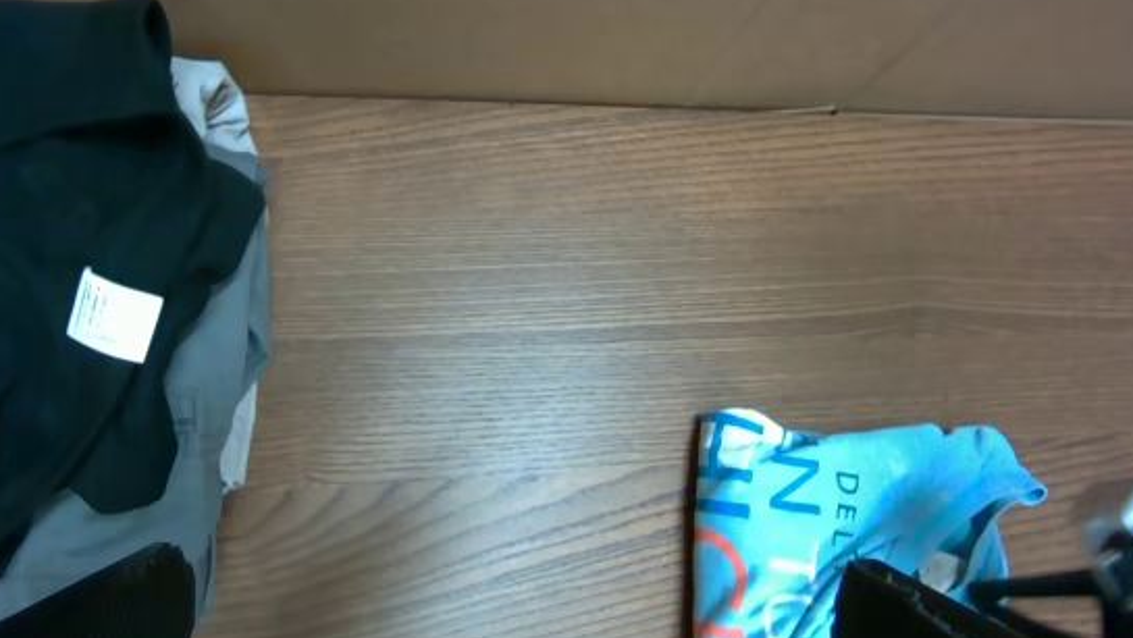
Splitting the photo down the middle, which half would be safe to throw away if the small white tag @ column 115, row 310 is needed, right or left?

right

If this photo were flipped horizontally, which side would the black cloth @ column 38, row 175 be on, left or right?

right

